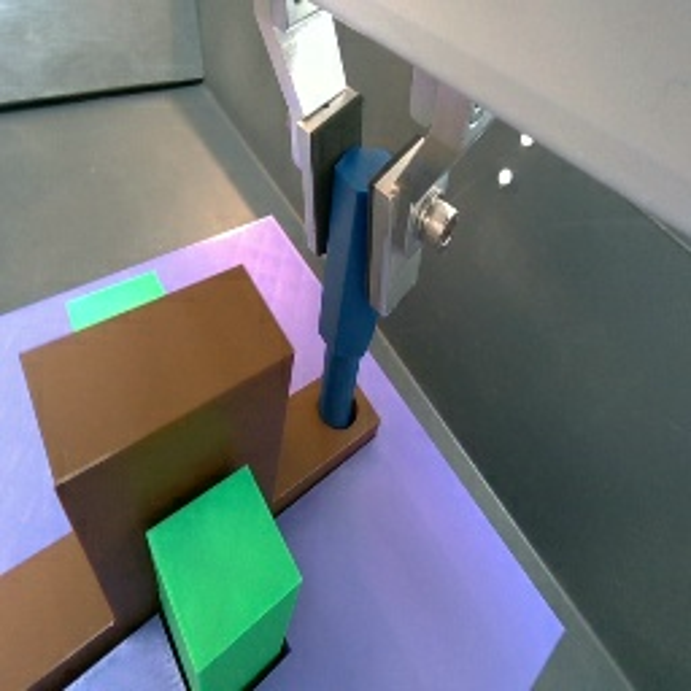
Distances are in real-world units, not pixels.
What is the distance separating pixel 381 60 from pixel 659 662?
311 mm

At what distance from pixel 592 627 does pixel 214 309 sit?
0.816 feet

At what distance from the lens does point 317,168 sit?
0.14 metres

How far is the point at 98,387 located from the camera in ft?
0.32

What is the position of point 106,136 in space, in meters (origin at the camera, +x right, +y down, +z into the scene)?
(-0.202, -0.137, 0.365)

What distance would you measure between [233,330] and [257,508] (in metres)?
0.04

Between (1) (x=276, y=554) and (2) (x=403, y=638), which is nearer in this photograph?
(1) (x=276, y=554)

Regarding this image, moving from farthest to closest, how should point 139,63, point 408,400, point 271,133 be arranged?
1. point 139,63
2. point 271,133
3. point 408,400

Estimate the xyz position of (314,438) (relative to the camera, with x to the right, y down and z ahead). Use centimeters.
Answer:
(-1.0, 3.1, 18.7)

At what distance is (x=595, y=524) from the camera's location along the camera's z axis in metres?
0.23

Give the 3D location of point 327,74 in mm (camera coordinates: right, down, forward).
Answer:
(-3, -65, 134)

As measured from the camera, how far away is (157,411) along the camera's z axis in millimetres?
98

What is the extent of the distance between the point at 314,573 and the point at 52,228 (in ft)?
0.89

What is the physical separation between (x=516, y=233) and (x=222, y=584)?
0.696 ft

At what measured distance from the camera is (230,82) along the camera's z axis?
0.41 meters

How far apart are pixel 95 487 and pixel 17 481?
9.8 centimetres

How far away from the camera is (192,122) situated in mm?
405

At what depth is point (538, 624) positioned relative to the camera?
17.5 centimetres

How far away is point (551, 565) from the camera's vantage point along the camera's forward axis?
24.7 centimetres

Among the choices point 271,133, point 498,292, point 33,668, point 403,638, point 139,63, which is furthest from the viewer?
point 139,63

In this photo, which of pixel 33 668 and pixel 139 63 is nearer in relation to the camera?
pixel 33 668

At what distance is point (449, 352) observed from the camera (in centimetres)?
28.1

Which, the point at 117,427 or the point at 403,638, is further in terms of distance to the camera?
the point at 403,638
